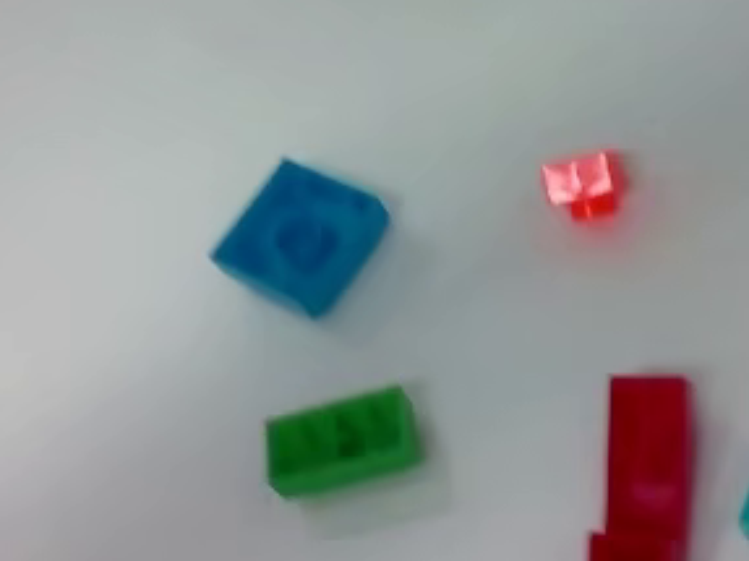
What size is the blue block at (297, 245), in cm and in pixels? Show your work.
Physical size ≈ 3.3 cm
Opposite edges: (264, 295), (341, 180)
Apparent size = √((341 − 264)² + (295 − 180)²) = 138 px
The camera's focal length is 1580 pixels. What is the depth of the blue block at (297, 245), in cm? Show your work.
Depth = focal length × physical size / apparent size = 1580 × 3.3 / 138 = 37.8 cm
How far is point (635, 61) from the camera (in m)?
0.374
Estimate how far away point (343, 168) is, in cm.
39.1
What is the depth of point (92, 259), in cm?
40.6
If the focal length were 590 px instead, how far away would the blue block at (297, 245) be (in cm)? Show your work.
Depth = focal length × physical size / apparent size = 590 × 3.3 / 138 = 14.1 cm
